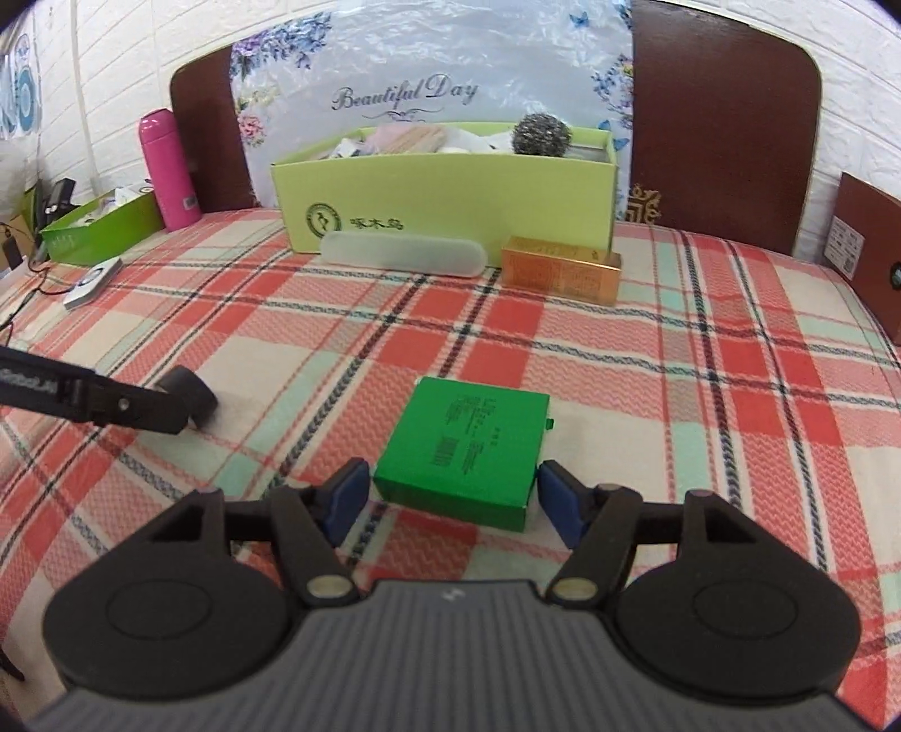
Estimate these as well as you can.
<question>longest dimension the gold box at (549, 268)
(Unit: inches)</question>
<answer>3.2</answer>
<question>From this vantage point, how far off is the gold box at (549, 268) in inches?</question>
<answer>10.6</answer>
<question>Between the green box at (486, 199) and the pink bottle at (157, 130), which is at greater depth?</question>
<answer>pink bottle</answer>
